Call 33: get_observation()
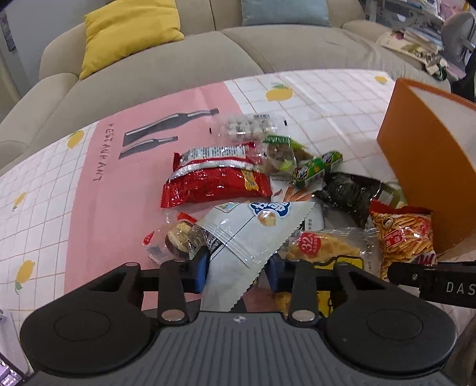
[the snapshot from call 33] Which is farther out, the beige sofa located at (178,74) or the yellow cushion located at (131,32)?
The yellow cushion.
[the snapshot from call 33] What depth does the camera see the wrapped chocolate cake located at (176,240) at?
7.9 inches.
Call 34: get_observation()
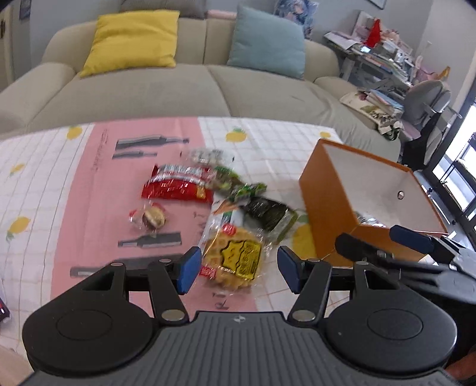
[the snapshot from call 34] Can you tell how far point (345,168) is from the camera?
17.8 inches.
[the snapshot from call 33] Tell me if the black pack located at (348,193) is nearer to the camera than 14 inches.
Yes.
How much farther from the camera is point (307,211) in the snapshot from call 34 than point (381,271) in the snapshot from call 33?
10.4 inches.
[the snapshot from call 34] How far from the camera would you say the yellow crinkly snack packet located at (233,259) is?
11.3 inches.
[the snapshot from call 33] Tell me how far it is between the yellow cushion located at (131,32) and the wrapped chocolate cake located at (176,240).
35.2 inches.
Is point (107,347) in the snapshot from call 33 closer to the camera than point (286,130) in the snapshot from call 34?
Yes.
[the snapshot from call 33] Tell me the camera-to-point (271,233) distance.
5.4 inches.
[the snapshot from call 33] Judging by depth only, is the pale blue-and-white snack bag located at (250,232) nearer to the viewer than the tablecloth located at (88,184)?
Yes.
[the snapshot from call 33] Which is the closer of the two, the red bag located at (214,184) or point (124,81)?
The red bag located at (214,184).
